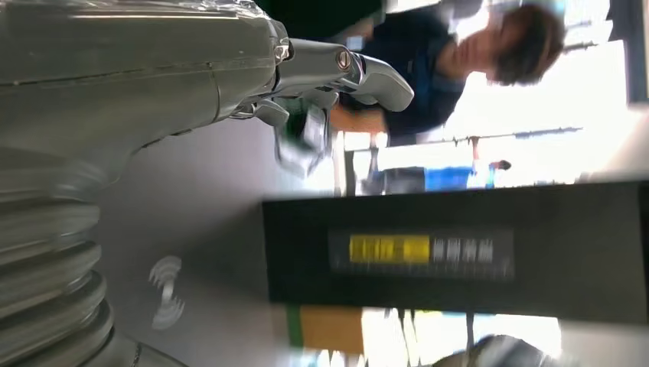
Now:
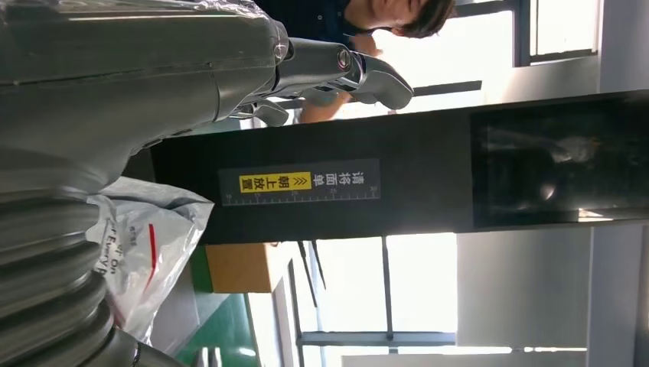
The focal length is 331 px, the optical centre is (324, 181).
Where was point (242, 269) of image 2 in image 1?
[335, 329]
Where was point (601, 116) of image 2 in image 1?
out of view
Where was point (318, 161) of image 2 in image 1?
[437, 229]
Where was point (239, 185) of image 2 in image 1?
[349, 252]
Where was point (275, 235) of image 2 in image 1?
[386, 309]
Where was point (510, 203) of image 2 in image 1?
out of view
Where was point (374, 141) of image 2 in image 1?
[506, 209]
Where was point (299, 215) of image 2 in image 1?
[415, 289]
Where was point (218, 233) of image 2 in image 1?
[324, 297]
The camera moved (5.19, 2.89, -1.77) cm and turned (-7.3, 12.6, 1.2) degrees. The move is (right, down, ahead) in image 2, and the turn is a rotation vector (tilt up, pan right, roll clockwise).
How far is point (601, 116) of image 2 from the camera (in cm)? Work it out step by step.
Same point in image 1: out of view, so can't triangulate
Depth by eye ~ 35.1 cm
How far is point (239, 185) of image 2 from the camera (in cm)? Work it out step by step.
Same point in image 1: (349, 252)
Lens distortion: small
Without the rotation = (349, 252) rotated by (7.3, -12.6, -1.2) degrees = (277, 209)
Disparity in x = 277 - 239 = 38 px
Pixels from centre = 277 - 324 = -47 px
Depth = (focal length * move right - pixels from centre * move ahead) / disparity = (331 * 5.19 - (-47) * (-1.77)) / 38 = (1717.89 - 83.19) / 38 = 1634.7 / 38 = 43.0 cm
